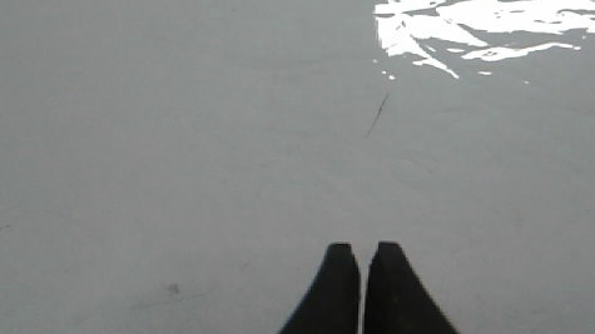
Operator: What is the separation between the fingertips and the short thin dark tick seen at 378,113? No need to be exact.
Robot: about 10 centimeters
